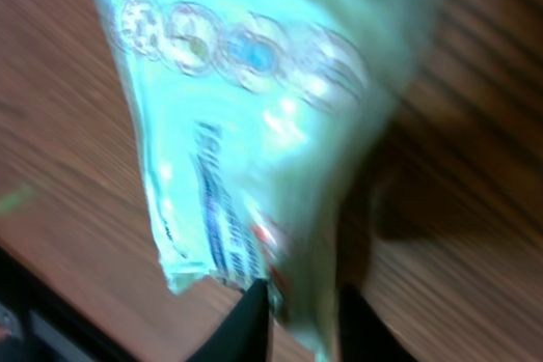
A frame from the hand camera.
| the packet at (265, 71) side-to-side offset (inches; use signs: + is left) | 0.3 |
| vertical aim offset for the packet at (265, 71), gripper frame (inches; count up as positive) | 2.4 |
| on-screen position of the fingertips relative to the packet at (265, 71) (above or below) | below |
